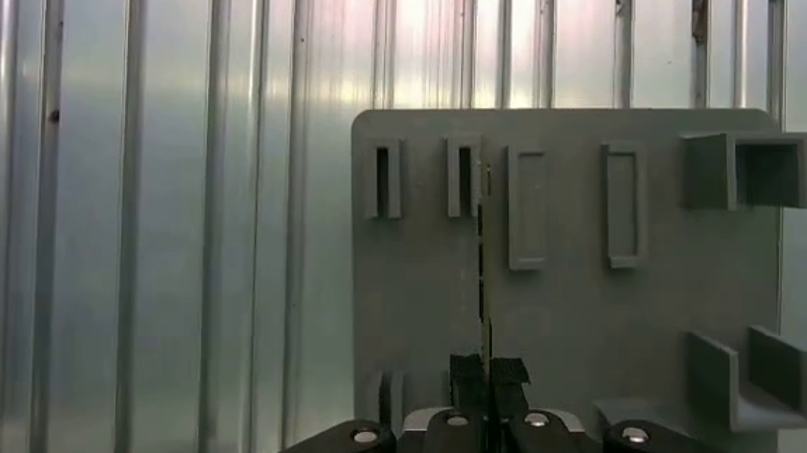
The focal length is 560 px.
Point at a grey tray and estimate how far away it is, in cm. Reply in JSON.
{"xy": [422, 311], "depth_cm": 26.5}
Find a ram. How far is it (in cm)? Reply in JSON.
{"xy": [485, 268], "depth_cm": 26.4}
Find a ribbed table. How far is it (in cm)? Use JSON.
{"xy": [170, 169], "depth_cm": 26.8}
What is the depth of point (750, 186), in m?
0.271
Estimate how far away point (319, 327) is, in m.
0.269
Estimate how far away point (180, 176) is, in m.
0.268
